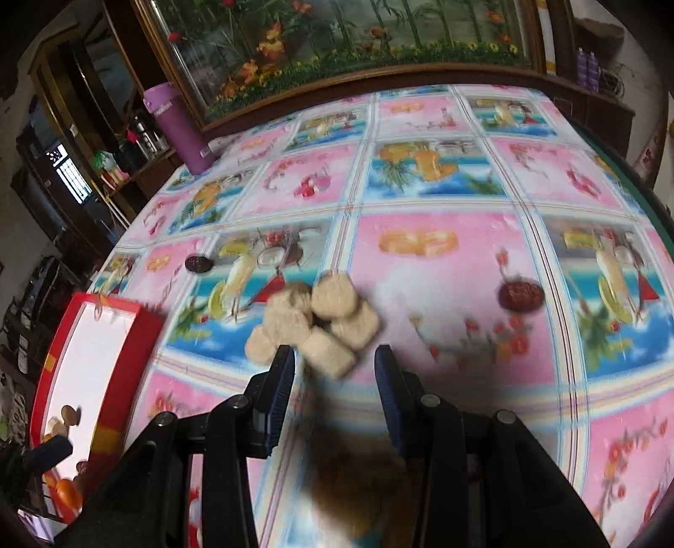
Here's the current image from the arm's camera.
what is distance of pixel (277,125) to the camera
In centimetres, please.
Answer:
Its depth is about 44.0 centimetres.
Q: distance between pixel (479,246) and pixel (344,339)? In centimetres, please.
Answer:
Close to 10.6 centimetres.
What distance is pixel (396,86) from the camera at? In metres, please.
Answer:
Roughly 0.844 metres from the viewpoint.
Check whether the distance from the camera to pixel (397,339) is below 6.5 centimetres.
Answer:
no
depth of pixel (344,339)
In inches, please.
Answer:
Approximately 4.9 inches.
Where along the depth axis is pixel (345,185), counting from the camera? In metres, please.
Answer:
It's about 0.232 metres away.
